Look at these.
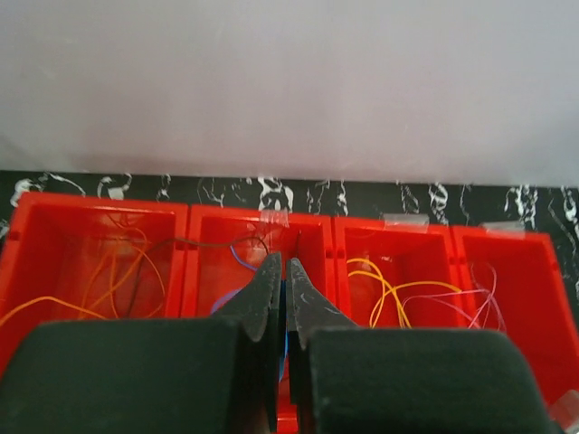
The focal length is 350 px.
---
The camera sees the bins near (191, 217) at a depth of 28 cm.
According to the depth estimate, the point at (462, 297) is 31 cm from the camera.
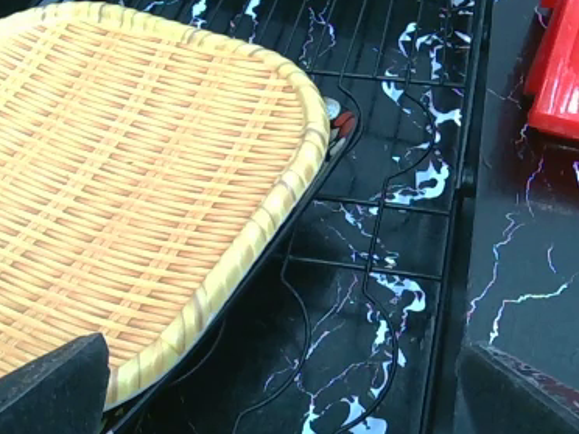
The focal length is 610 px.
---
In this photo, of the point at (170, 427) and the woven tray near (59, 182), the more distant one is the woven tray near (59, 182).
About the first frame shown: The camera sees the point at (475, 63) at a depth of 25 cm.
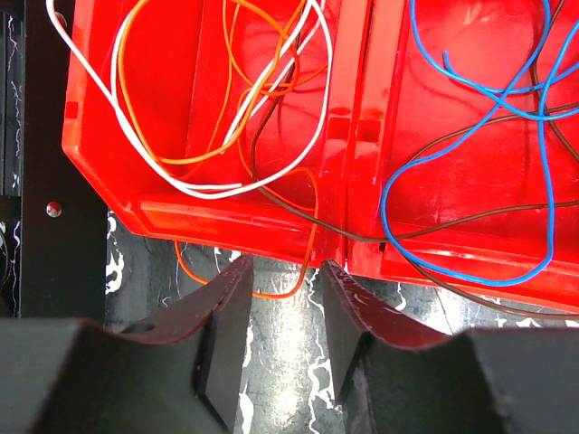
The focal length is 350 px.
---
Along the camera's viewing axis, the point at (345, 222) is 13 cm out.
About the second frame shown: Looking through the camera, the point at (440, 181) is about 32 cm away.
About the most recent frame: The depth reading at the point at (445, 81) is 18 cm.
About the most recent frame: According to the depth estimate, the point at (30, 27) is 16 cm from the camera.
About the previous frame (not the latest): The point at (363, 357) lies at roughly 25 cm from the camera.
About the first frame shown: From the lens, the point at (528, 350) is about 3 cm away.
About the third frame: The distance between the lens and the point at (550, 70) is 16 cm.
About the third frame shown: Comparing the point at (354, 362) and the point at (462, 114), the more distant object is the point at (462, 114).
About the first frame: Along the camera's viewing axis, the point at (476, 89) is 28 cm out.
